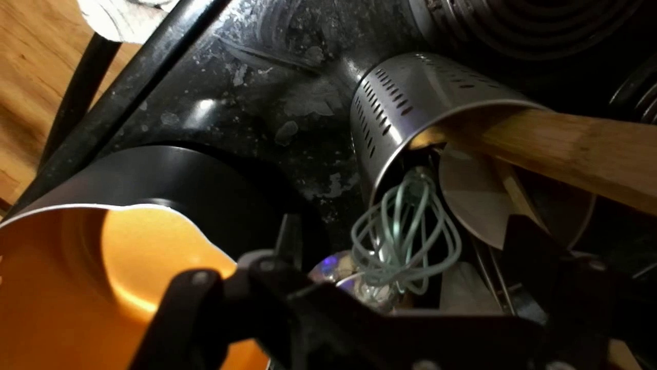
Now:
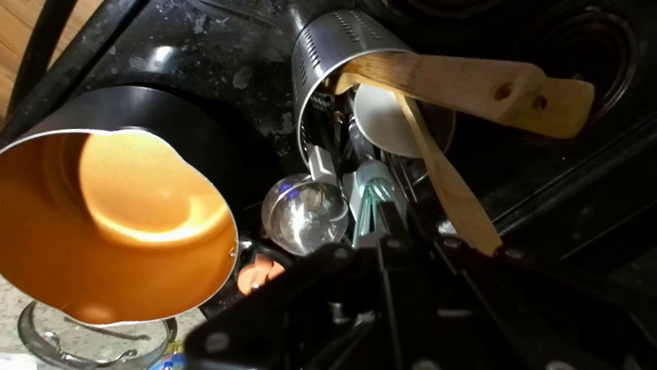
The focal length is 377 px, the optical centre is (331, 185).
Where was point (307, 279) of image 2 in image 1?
on the gripper
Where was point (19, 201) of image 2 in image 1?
[27, 276]
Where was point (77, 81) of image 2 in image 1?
[105, 140]
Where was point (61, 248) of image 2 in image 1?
[71, 330]
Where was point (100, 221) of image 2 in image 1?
[121, 294]
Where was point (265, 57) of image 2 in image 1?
[312, 111]
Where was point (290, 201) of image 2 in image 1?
hidden
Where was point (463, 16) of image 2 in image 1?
[553, 59]
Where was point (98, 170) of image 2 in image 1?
[121, 237]
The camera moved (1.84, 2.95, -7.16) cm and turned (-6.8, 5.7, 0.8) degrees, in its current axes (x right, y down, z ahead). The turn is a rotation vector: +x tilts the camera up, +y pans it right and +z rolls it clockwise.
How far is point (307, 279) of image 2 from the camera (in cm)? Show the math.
Match in image 1: it moves with the camera, so can't triangulate
Estimated depth ≈ 10.7 cm
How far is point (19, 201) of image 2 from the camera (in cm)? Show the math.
Match in image 1: (27, 276)
Lens distortion: small
Without the rotation = (27, 276) rotated by (6.8, -5.7, -0.8) degrees = (-31, 241)
Disparity in x = -31 − 19 = -50 px
Pixels from centre = -31 − 331 = -362 px
Depth = (focal length × move right − pixels from centre × move ahead) ÷ disparity = (377 × 1.84 − (-362) × (-7.16)) ÷ (-50) = (693.68 − 2591.92) ÷ (-50) = -1898.24 ÷ (-50) = 38.0 cm
